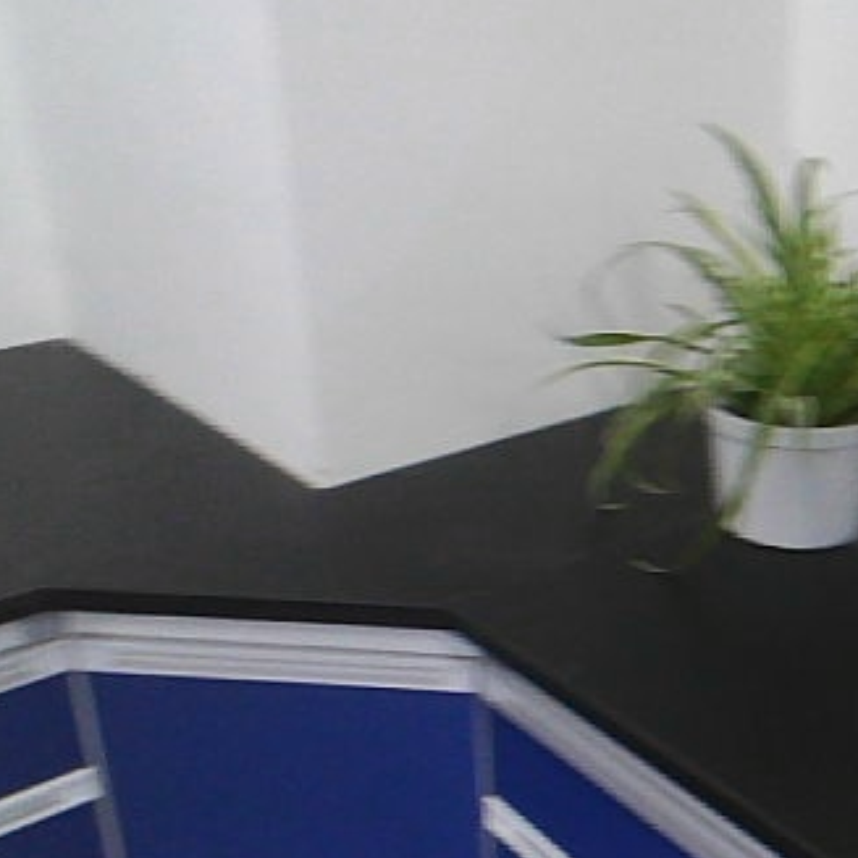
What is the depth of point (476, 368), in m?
1.412
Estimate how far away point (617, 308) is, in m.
1.506
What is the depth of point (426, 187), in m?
1.295
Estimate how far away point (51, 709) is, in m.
1.228
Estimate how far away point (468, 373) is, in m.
1.405
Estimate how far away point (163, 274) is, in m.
1.571
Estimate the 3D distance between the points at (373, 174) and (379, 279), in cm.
10.1
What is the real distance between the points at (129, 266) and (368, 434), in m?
0.538
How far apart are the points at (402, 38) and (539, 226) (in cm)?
24.9
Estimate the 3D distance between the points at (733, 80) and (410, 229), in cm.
47.0
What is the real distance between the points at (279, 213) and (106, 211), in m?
0.534
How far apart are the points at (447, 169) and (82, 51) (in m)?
0.605
